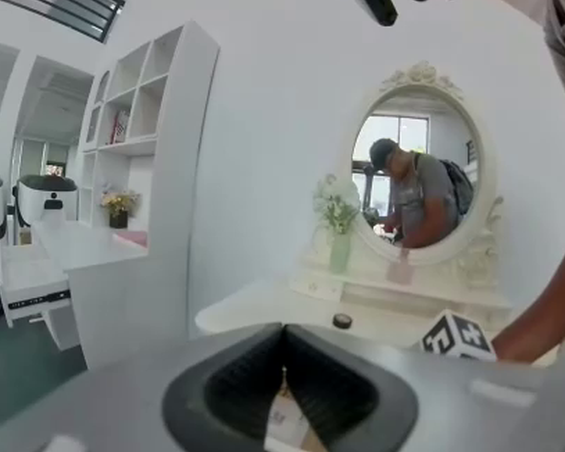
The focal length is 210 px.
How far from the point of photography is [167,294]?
3.099 feet

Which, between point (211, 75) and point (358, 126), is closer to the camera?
point (358, 126)

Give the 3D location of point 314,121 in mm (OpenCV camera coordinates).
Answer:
(128, -417, 774)

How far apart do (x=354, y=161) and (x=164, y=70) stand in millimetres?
1140

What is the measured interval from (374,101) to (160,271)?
1.144m

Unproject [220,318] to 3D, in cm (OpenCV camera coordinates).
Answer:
(-15.0, 22.5, 47.4)

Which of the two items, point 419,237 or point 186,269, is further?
point 186,269

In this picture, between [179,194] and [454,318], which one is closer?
[454,318]

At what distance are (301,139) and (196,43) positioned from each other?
0.764 meters

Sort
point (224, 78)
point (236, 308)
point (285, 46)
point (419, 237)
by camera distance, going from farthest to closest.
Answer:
point (224, 78), point (285, 46), point (419, 237), point (236, 308)

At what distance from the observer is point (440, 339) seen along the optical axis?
0.201 metres

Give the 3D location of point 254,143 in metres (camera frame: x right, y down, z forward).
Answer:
(-0.122, -0.366, 0.881)

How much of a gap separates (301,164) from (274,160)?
12.4 centimetres

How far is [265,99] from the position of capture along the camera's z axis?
2.789ft

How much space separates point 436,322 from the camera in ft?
0.750

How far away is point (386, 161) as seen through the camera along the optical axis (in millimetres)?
705

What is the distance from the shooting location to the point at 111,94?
0.992 meters

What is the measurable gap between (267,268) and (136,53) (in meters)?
1.492

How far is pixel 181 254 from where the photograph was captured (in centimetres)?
100.2

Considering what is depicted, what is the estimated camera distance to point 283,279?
768mm

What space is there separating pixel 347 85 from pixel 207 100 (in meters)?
0.720

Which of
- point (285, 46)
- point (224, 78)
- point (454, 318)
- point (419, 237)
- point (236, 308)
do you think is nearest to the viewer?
point (454, 318)

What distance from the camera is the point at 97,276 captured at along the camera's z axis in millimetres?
613
